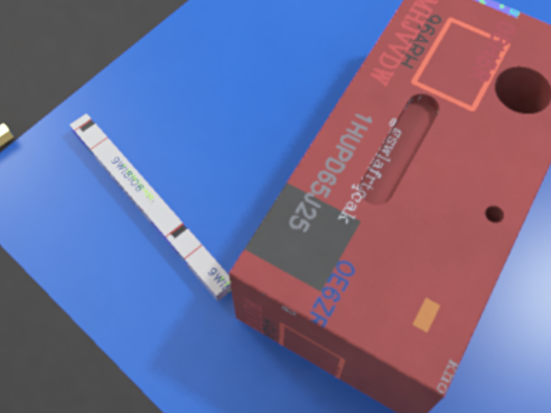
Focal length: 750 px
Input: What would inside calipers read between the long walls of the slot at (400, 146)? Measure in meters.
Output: 0.012
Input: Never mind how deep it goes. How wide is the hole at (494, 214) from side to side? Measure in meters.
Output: 0.006
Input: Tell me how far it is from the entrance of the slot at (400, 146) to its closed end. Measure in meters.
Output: 0.005
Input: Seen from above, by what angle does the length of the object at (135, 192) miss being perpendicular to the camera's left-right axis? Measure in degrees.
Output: 41
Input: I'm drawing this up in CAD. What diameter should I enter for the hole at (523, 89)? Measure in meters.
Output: 0.021
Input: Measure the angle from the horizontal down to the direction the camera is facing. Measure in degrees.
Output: 66
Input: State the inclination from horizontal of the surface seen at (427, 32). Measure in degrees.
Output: 0
